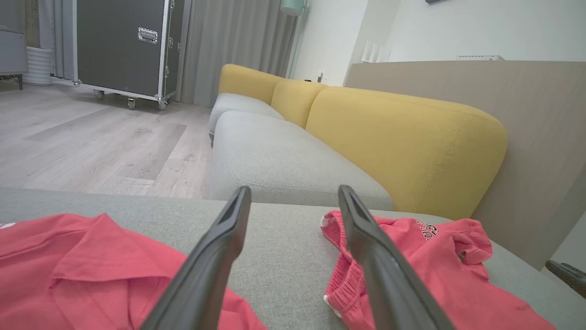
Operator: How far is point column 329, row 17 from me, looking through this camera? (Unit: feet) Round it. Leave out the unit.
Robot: 7
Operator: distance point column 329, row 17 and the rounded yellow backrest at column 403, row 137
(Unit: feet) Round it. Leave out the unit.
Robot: 7
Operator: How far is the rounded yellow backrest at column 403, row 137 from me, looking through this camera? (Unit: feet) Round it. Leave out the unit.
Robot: 3
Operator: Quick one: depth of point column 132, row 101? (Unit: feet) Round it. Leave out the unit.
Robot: 7
